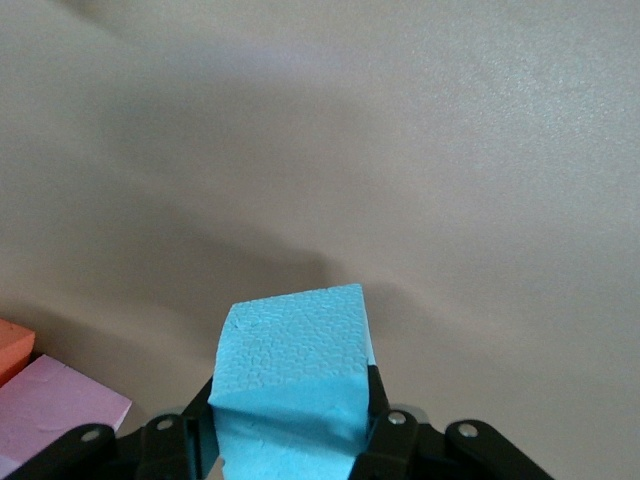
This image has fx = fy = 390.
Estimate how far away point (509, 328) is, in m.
0.203
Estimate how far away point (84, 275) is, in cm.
21.7
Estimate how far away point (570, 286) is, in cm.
19.2
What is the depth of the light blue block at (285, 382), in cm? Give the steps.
Real span ≈ 4.8 cm
Edges: (213, 382), (367, 382)
Span in the image = 367 - 213 = 154 px
Distance from the camera = focal length · real span / span in the image = 390 · 4.8 / 154 = 12.2 cm
